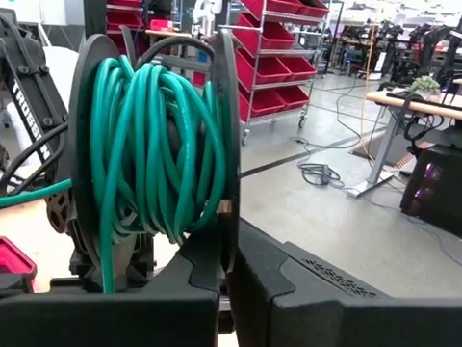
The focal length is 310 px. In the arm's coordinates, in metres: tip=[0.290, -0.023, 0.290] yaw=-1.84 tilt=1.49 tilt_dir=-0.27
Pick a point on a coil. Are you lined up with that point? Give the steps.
Coil: at (158, 145)
Spot straight below the gripper: (223, 228)
Gap right in the picture ≈ -0.021 m
Gap up in the picture ≈ -0.006 m (measured parallel to the ground, though from here the point appears above the landing spot)
Picture right, in the arm's axes = (cos(yaw), sin(yaw)) = (cos(-1.84), sin(-1.84)) = (-0.266, -0.964)
Picture up, in the arm's axes = (-sin(yaw), cos(yaw)) = (0.964, -0.266)
Move = gap right · picture right + gap up · picture up = -0.021 · (-0.266, -0.964) + (-0.006) · (0.964, -0.266) = (0.000, 0.022) m
Target = tip + move = (0.290, -0.023) + (0.000, 0.022) = (0.290, -0.001) m
Length of the move = √(0.000² + 0.022²) = 0.022 m
Lined up (within 0.02 m)? 0.022 ≥ 0.02, so no
